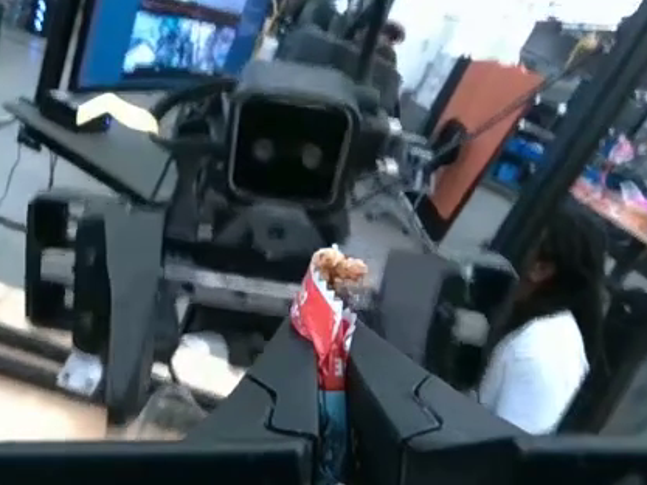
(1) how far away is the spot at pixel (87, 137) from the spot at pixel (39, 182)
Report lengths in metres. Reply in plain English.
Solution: The direct distance between the spot at pixel (39, 182) and the spot at pixel (87, 137) works out to 2.156 metres.
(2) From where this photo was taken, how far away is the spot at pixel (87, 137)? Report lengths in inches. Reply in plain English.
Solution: The camera is separated from the spot at pixel (87, 137) by 42.2 inches.
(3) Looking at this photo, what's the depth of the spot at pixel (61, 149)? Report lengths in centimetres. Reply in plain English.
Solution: Seen from the camera, the spot at pixel (61, 149) lies at a depth of 102.3 centimetres.
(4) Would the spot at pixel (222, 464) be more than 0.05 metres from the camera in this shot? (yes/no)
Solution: no
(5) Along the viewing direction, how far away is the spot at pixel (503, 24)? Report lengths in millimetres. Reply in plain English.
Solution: The distance from the camera to the spot at pixel (503, 24) is 5523 millimetres.
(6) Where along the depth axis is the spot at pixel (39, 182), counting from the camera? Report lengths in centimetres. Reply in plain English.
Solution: The depth of the spot at pixel (39, 182) is 286.6 centimetres.
